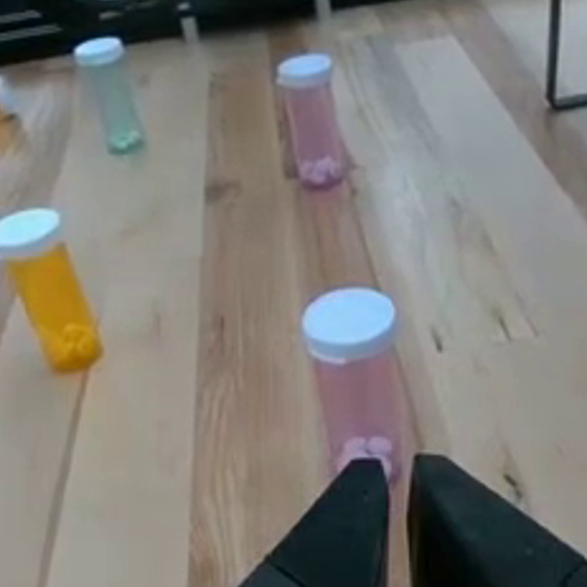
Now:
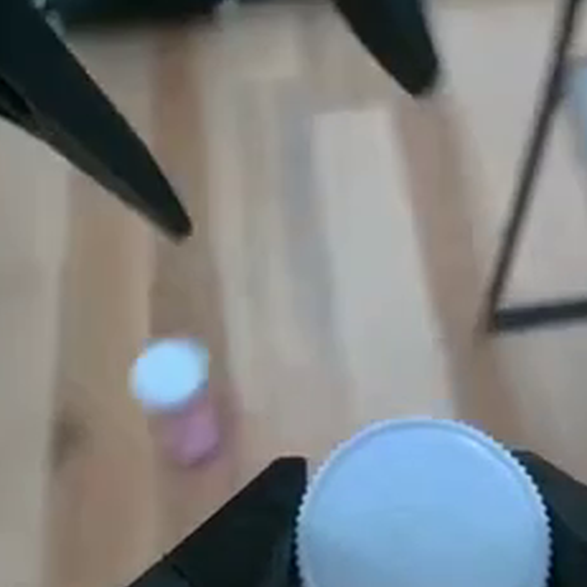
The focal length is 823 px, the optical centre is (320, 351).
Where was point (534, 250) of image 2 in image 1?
[582, 75]
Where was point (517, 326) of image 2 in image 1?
[574, 106]
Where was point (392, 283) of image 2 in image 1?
[470, 100]
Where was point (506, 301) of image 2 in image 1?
[560, 93]
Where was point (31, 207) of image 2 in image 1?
[182, 103]
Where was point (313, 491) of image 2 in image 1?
moved
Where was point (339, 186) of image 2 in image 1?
[420, 68]
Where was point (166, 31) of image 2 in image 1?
[276, 27]
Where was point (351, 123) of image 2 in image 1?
[427, 44]
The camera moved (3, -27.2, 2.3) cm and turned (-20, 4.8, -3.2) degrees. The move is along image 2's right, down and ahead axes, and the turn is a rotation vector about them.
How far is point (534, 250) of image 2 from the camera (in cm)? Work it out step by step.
Same point in image 1: (582, 75)
Lens distortion: small
With the camera's turn undone = (582, 75) rotated by (20, -4.8, 3.2) degrees = (579, -273)
Disparity in y = -273 − 250 = -523 px
Pixels from centre = -273 − 351 = -624 px
Depth = (focal length × move down − pixels from centre × move ahead) ÷ disparity = (823 × (-27.2) − (-624) × 2.3) ÷ (-523) = (-22385.6 − (-1435.2)) ÷ (-523) = -20950.4 ÷ (-523) = 40.1 cm
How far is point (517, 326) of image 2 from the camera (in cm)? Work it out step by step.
Same point in image 1: (574, 106)
Lens distortion: small
With the camera's turn undone = (574, 106) rotated by (20, -4.8, 3.2) degrees = (563, -231)
Disparity in y = -231 − 326 = -557 px
Pixels from centre = -231 − 351 = -582 px
Depth = (focal length × move down − pixels from centre × move ahead) ÷ disparity = (823 × (-27.2) − (-582) × 2.3) ÷ (-557) = (-22385.6 − (-1338.6)) ÷ (-557) = -21047 ÷ (-557) = 37.8 cm
